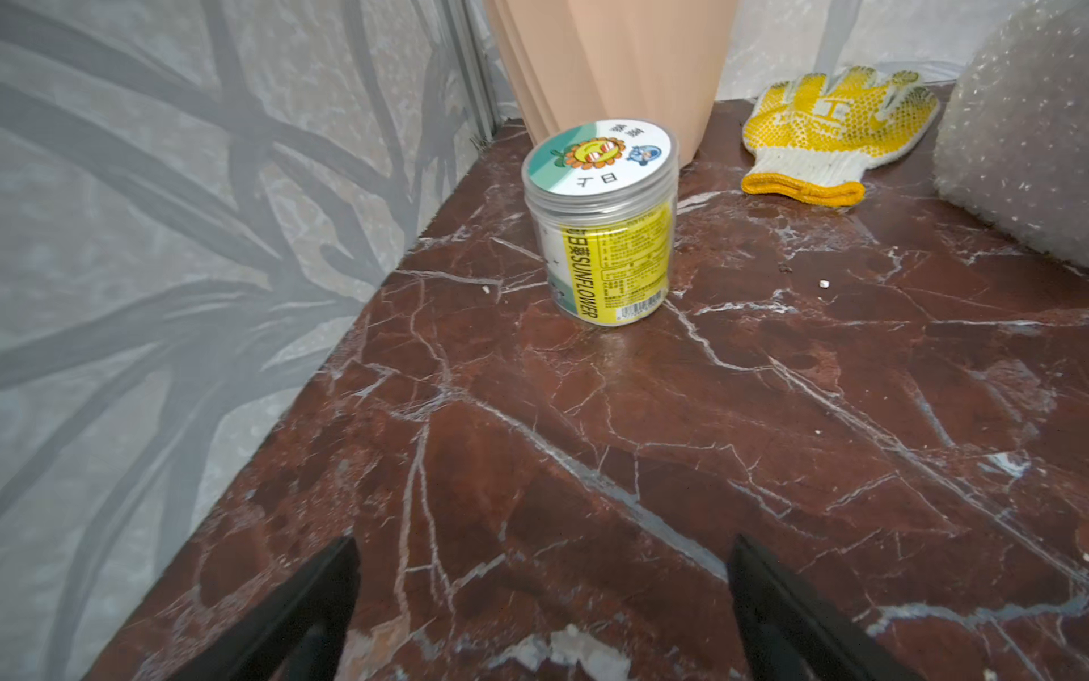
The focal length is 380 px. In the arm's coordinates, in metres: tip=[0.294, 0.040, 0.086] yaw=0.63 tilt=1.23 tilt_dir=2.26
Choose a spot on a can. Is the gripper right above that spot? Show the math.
Can: at (601, 223)
Going straight down, the gripper lands at: (578, 616)
Gap right in the image ≈ 0.030 m
Gap up in the image ≈ 0.136 m
Image right, in the arm's axes = (cos(yaw), sin(yaw)) = (cos(0.63), sin(0.63)) = (0.808, 0.589)
Image up, in the arm's axes = (-sin(yaw), cos(yaw)) = (-0.589, 0.808)
Move = gap right * image right + gap up * image up = 0.030 * (0.808, 0.589) + 0.136 * (-0.589, 0.808) = (-0.056, 0.128) m
New position = tip + move = (0.294, 0.040) + (-0.056, 0.128) = (0.238, 0.168) m
Length of the move = sqrt((-0.056)^2 + 0.128^2) = 0.140 m
Lined up (within 0.02 m)? 0.140 >= 0.02, so no
